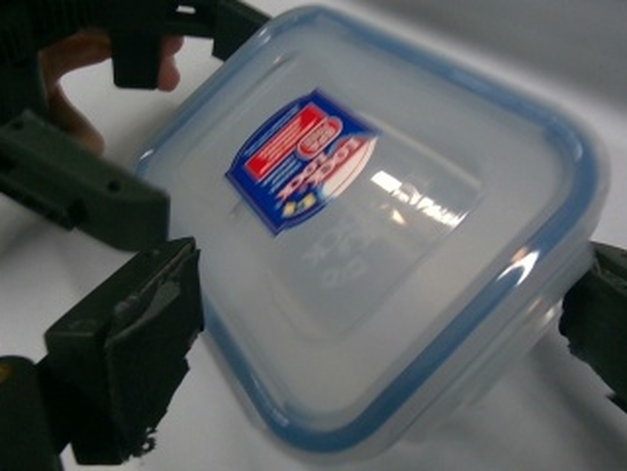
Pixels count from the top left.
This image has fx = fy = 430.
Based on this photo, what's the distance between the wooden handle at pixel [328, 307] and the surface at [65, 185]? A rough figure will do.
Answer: This image doesn't seem to have a wooden handle in it.
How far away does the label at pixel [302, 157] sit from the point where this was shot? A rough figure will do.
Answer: 11 cm.
